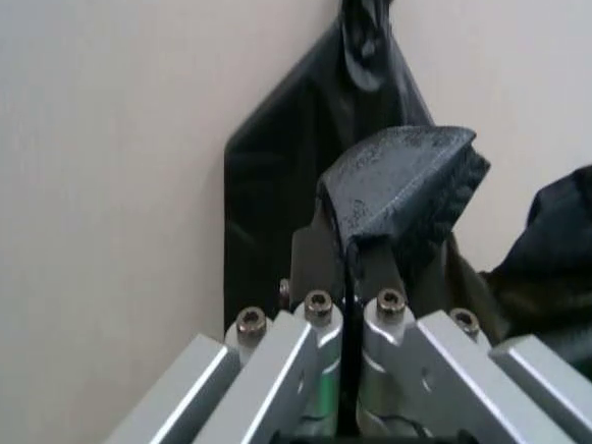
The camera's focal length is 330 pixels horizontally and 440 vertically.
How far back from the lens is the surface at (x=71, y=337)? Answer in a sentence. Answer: It's roughly 0.389 m from the lens.
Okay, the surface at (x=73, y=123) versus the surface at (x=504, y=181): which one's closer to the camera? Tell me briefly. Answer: Looks like the surface at (x=73, y=123).
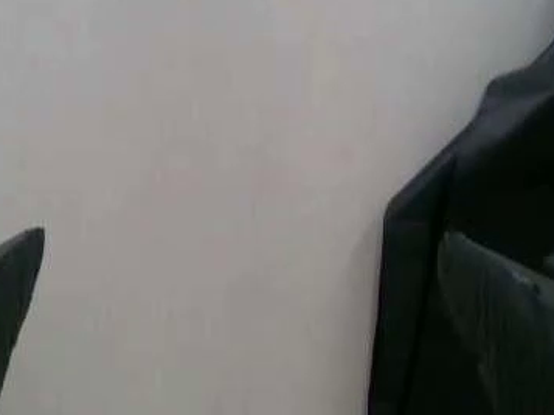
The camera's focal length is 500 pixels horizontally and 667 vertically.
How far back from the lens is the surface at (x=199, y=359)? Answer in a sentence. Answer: It's roughly 0.478 m from the lens.
